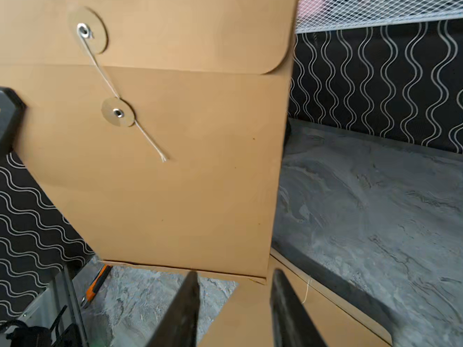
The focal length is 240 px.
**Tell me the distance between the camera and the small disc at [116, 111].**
6.5 in

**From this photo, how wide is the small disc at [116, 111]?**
1.0 in

